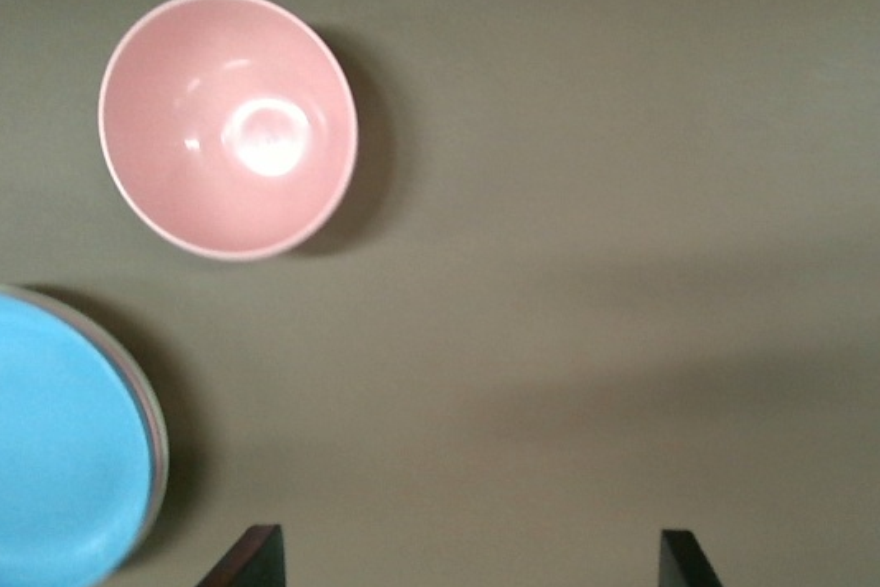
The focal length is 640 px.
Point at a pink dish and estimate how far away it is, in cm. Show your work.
Pixel: (228, 124)
Edges: (99, 125), (356, 125)
Apparent size = 356 − 99 = 257 px
True size ≈ 13.6 cm
Distance from the camera = focal length × true size / apparent size = 640 × 13.6 / 257 = 33.9 cm
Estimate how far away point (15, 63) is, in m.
0.379
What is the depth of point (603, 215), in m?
0.391
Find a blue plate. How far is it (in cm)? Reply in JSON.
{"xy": [74, 450], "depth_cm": 39.7}
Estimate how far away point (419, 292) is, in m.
0.400
